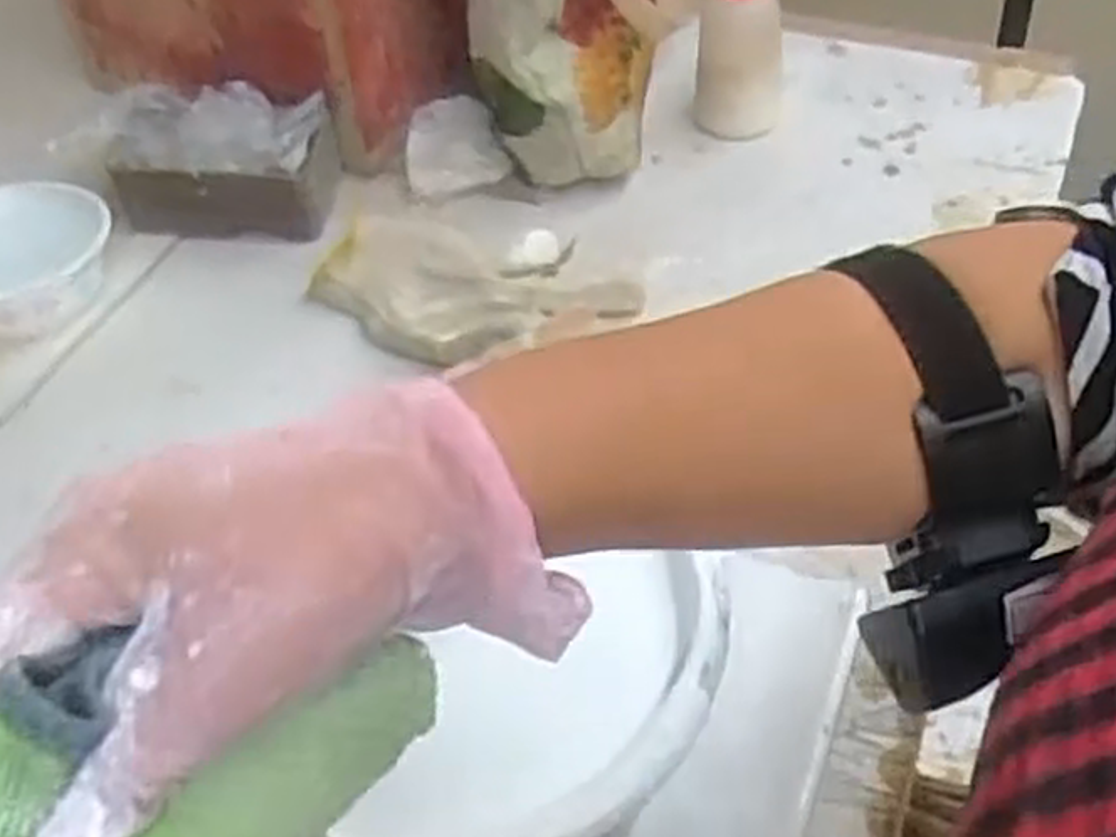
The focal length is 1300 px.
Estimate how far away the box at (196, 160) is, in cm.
82.1
